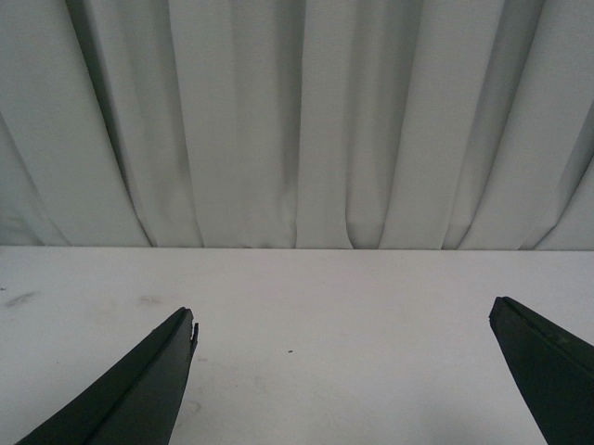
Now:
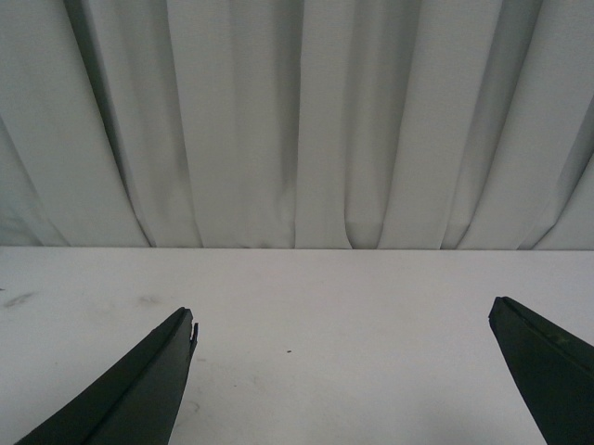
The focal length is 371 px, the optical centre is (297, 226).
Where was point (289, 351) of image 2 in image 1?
[290, 351]
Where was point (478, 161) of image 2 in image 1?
[479, 162]
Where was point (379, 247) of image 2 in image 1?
[380, 247]
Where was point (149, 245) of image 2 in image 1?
[150, 244]
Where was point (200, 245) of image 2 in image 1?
[202, 244]
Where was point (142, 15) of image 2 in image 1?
[144, 14]
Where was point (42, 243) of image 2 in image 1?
[43, 242]
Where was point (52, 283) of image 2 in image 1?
[53, 282]
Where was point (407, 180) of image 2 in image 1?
[409, 180]
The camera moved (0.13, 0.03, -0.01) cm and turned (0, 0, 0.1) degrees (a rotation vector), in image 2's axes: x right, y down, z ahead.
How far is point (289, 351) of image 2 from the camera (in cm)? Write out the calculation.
Match in image 1: (290, 351)
Lens distortion: small
Corrected for the turn = (290, 351) rotated by (0, 0, -0.1) degrees = (290, 351)
Parallax in x = 290 - 289 = 1 px, too small to triangulate
Depth ≈ 41.4 cm
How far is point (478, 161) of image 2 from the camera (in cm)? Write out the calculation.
Match in image 1: (479, 162)
Lens distortion: small
Corrected for the turn = (479, 162) rotated by (0, 0, -0.1) degrees = (479, 162)
Parallax in x = 479 - 478 = 1 px, too small to triangulate
Depth ≈ 48.2 cm
